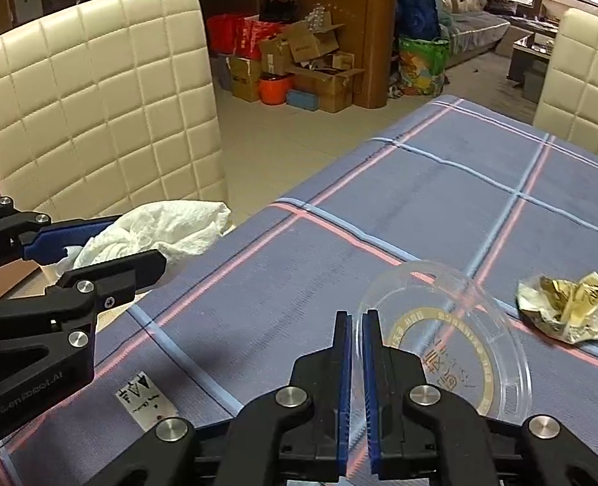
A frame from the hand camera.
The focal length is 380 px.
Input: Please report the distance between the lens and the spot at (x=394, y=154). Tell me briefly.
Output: Roughly 16 inches from the viewpoint.
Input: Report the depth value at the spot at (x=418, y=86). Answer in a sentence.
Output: The depth is 94 inches.
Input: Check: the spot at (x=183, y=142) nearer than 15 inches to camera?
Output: No
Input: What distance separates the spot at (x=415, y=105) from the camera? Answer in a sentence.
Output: The camera is 92 inches from the spot at (x=415, y=105).
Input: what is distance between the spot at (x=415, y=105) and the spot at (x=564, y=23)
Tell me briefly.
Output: About 78 inches.
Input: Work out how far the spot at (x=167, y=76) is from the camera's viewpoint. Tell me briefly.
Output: Estimated at 21 inches.
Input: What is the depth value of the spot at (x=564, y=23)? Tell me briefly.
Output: Looks like 17 inches.
